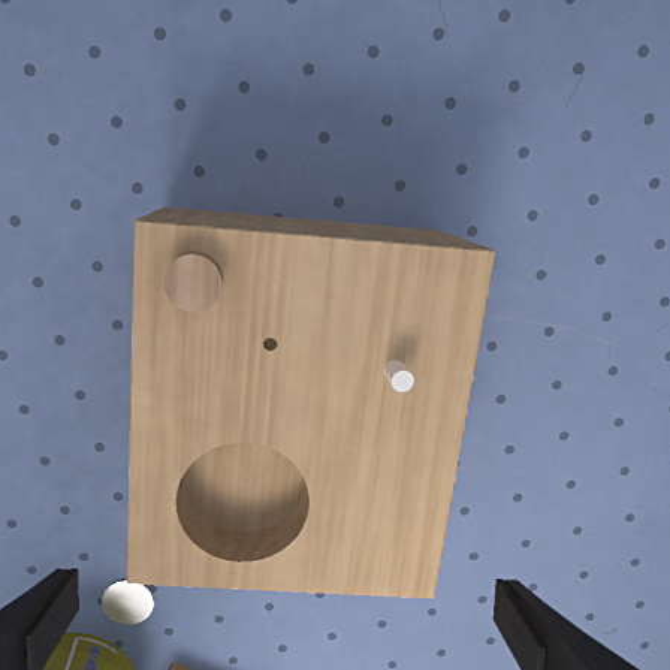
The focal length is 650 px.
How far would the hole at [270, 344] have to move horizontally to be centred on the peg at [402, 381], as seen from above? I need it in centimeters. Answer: 4.3 centimeters
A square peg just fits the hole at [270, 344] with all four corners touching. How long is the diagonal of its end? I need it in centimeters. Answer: 0.5 centimeters
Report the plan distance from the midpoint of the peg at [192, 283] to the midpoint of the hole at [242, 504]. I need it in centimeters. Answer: 8.1 centimeters
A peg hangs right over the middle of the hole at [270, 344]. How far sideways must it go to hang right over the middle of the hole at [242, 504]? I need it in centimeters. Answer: 5.9 centimeters
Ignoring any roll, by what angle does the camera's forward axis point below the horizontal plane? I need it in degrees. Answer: 74°
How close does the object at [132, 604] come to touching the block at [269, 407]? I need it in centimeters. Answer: 4.8 centimeters
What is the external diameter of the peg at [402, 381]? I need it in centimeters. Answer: 0.7 centimeters
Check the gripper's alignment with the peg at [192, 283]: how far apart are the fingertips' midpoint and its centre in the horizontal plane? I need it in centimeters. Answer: 5.9 centimeters
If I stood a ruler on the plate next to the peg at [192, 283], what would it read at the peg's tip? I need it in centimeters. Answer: 0.8 centimeters
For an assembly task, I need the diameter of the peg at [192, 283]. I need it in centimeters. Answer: 1.8 centimeters
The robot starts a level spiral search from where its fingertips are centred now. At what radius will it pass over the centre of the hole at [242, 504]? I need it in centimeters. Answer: 3.0 centimeters
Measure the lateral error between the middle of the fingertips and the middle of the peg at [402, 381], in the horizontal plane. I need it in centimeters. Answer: 4.6 centimeters
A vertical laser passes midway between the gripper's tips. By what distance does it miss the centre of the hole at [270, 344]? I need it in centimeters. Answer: 3.1 centimeters
